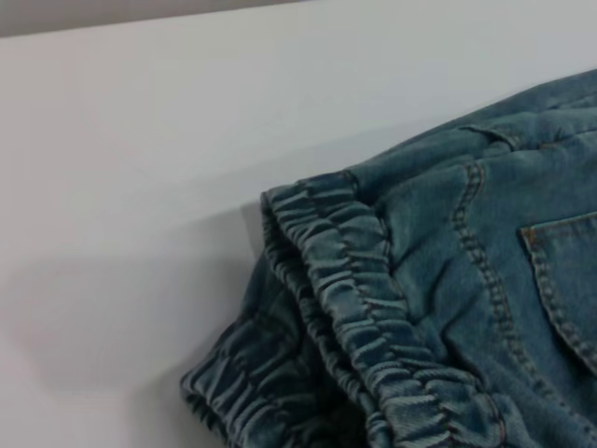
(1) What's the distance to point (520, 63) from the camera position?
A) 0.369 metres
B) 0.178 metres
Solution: A
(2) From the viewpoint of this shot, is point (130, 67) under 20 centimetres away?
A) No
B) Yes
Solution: A
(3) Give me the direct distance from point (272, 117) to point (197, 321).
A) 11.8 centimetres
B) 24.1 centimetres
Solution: A
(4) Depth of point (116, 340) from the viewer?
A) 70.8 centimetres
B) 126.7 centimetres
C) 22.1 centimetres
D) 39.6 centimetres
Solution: C
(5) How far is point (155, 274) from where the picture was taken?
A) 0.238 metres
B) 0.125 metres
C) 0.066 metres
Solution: A
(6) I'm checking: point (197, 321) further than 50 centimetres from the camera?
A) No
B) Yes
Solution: A
